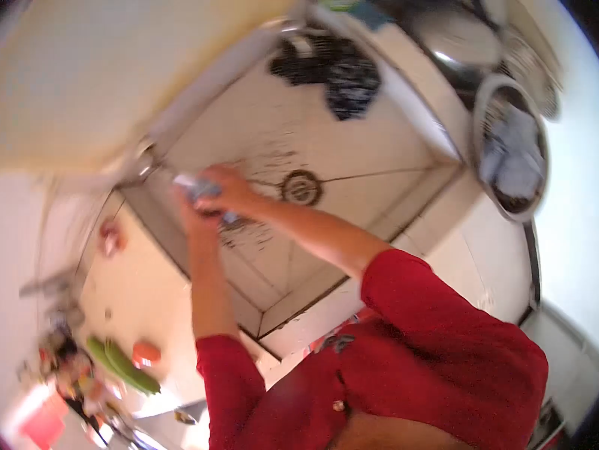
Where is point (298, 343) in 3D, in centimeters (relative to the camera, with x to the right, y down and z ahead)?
(0.0, 30.9, 54.7)

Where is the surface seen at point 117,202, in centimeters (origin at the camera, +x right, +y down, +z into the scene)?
(-46.6, -5.9, 45.0)

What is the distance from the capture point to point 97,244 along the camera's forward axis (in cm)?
46.1

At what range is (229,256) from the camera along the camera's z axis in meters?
0.619

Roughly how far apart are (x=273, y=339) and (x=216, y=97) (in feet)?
2.149

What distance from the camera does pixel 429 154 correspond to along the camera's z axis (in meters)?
0.529

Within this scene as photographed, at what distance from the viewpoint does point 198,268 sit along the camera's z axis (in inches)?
14.74

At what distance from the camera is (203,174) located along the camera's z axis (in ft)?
1.373

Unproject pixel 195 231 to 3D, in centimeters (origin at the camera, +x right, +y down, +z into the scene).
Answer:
(-19.5, 1.3, 40.1)

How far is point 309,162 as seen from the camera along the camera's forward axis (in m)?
0.578

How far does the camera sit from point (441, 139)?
17.35 inches

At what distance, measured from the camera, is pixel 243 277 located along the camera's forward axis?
0.635 metres

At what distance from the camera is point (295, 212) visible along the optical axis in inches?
14.39
